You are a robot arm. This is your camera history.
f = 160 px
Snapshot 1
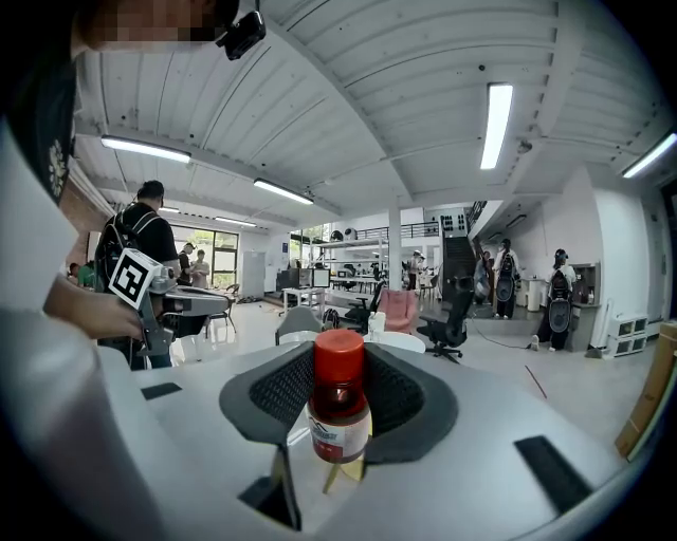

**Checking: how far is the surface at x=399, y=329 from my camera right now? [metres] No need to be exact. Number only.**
2.4

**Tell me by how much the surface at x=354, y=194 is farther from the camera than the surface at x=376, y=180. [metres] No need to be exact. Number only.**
0.6

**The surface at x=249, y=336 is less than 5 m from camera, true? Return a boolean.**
True

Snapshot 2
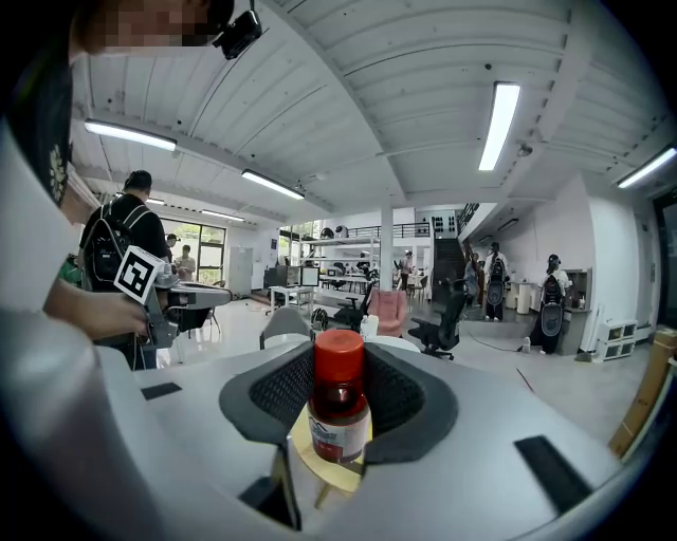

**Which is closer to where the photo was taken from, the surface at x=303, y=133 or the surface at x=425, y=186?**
surface at x=303, y=133

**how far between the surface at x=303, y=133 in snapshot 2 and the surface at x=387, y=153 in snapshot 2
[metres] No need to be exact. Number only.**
1.1

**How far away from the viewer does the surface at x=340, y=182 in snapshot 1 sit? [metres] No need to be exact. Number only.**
2.9

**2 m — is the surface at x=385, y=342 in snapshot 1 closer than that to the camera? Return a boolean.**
True

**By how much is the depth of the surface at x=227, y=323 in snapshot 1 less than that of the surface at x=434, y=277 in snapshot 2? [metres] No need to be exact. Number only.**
1.3

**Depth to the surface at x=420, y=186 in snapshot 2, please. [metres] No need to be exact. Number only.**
2.8

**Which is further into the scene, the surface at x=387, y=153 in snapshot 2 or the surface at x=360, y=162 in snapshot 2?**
surface at x=360, y=162 in snapshot 2

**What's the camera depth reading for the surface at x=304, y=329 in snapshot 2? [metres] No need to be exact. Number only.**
1.6

